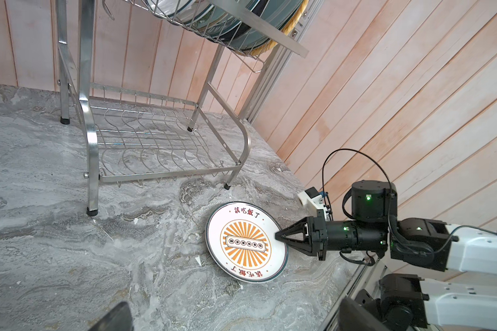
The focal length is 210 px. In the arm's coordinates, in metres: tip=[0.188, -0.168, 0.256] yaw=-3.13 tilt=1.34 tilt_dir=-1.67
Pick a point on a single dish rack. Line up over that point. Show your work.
Single dish rack: at (92, 155)
Going straight down, the gripper lands: below the picture
Offset right in the picture ≈ -0.147 m
Offset up in the picture ≈ 0.205 m
Picture right, in the arm's axes = (cos(yaw), sin(yaw)) = (cos(-3.13), sin(-3.13)) = (-1.000, -0.012)
Picture up, in the arm's axes = (-sin(yaw), cos(yaw)) = (0.012, -1.000)
Move = offset right × picture right + offset up × picture up = -0.147 × (-1.000, -0.012) + 0.205 × (0.012, -1.000) = (0.149, -0.203) m
Goal = tip + move = (0.188, -0.168) + (0.149, -0.203) = (0.337, -0.371) m
Distance to move = √(0.149² + (-0.203)²) = 0.252 m
Lined up to begin with (within 0.02 m)? 0.252 ≥ 0.02, so no
